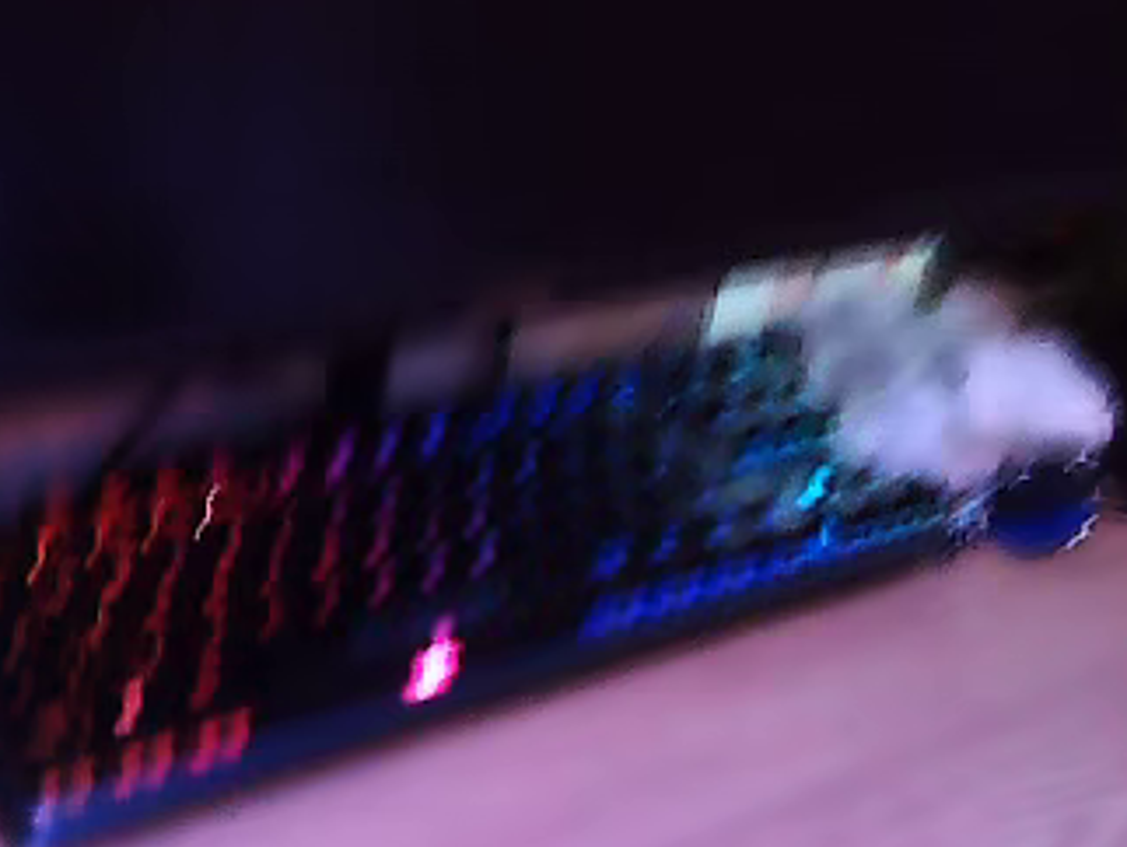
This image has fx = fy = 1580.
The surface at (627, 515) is 39 millimeters above the table.
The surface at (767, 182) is 140 millimeters above the table.
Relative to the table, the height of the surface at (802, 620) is 0 millimeters.
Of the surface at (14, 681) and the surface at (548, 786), the surface at (14, 681) is higher.
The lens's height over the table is 315 millimeters.
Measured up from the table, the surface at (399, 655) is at 34 millimeters.
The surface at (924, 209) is 121 millimeters above the table.
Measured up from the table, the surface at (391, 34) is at 199 millimeters.
